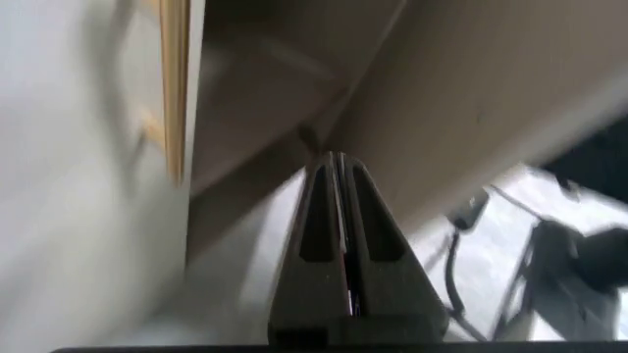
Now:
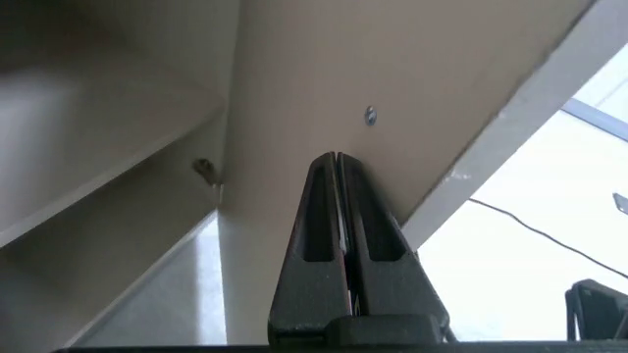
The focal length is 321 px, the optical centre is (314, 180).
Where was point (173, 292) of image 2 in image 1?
[259, 230]
